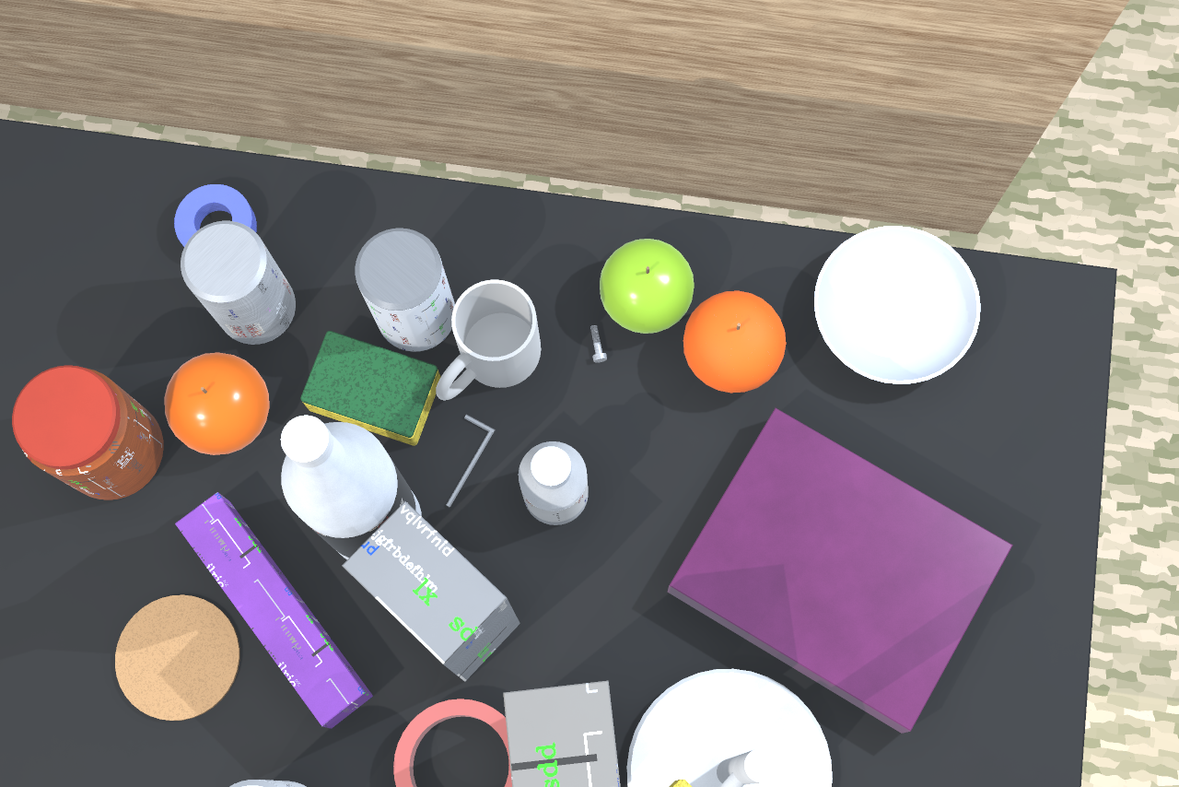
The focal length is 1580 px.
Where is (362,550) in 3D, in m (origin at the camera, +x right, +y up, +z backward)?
(-0.158, -0.109, -1.100)

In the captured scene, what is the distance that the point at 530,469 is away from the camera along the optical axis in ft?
3.910

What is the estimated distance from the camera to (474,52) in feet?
5.727

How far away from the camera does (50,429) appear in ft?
3.835

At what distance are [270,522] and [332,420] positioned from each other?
0.097 m

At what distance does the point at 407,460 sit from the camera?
4.223ft

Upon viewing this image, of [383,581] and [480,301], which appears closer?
[383,581]

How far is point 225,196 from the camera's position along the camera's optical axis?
4.350 feet

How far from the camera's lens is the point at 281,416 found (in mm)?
1298

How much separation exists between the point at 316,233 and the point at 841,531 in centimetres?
50.2

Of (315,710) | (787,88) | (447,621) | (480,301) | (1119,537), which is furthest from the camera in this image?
(1119,537)

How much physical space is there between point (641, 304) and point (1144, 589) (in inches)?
38.46

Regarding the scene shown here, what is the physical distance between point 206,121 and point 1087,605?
1.311 m

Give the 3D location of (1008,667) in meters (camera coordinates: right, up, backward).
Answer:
(0.328, -0.215, -1.239)

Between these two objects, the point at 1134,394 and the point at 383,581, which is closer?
the point at 383,581

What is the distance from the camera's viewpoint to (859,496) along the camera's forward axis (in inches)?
48.57

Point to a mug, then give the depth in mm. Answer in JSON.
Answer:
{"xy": [492, 334], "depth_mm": 1308}

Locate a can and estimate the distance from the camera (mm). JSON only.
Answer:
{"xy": [405, 288], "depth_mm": 1195}

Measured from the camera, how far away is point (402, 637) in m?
1.252
